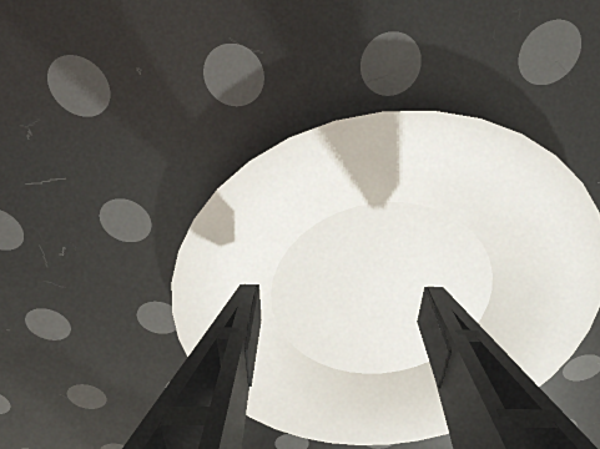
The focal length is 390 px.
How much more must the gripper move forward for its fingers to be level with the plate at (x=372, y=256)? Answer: I'd say 2.5 centimeters.
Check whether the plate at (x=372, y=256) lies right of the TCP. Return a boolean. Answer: true
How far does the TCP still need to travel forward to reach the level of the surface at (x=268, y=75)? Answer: 3.0 centimeters in the pointing direction.
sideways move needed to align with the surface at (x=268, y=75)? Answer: 2.0 centimeters to the left to line up with the surface at (x=268, y=75).
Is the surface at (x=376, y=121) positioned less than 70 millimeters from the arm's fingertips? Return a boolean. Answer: true
